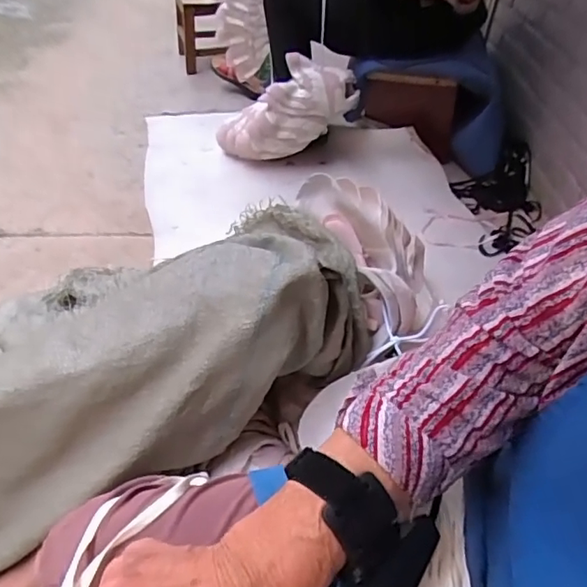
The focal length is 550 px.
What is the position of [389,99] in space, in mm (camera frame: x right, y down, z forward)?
(266, -538, 1483)

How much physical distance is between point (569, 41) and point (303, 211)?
0.935 m

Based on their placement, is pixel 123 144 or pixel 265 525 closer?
pixel 265 525

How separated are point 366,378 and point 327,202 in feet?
1.815

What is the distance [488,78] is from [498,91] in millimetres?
43

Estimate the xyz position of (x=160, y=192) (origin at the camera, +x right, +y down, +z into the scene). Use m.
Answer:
(-0.370, -0.285, 1.511)

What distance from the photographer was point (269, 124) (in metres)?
1.440

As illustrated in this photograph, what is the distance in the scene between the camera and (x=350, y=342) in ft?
2.421

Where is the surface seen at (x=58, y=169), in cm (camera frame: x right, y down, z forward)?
(-69.4, -36.8, 159.5)

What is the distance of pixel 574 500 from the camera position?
28.2 centimetres

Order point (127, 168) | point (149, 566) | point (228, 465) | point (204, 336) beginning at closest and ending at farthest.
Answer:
point (149, 566)
point (204, 336)
point (228, 465)
point (127, 168)

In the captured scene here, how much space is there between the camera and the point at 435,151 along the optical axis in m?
1.543

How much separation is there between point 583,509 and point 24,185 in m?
1.649

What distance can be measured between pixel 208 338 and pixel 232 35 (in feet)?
4.659

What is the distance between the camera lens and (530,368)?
1.020ft

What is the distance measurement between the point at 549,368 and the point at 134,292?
0.475 meters

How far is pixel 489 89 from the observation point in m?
1.439

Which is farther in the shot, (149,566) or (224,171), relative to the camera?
(224,171)

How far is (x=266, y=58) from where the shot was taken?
1687mm

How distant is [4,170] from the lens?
5.635ft

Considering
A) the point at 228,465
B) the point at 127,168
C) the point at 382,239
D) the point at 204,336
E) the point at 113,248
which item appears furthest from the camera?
the point at 127,168

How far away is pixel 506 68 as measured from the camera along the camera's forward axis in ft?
4.714
